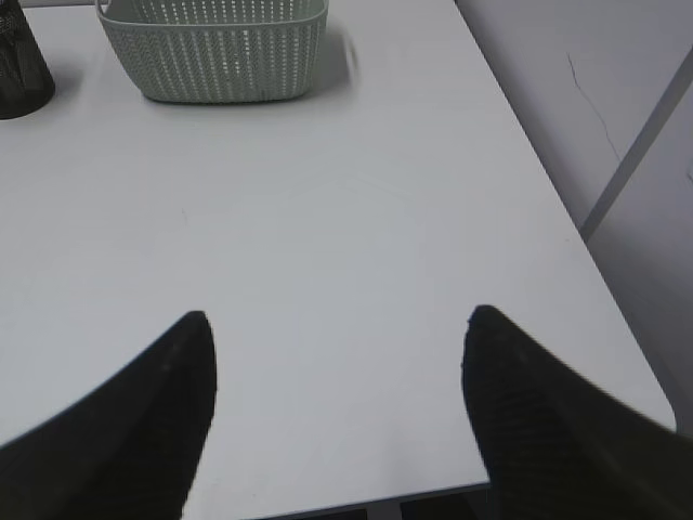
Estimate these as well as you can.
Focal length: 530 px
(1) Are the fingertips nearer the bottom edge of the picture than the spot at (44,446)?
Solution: No.
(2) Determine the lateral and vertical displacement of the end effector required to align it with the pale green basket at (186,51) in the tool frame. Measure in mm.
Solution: 125 mm to the left and 32 mm up should do it.
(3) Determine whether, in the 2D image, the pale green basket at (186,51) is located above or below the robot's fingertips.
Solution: The pale green basket at (186,51) appears above the robot's fingertips in the 2D image.
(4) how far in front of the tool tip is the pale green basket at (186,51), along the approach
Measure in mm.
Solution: Close to 382 mm.
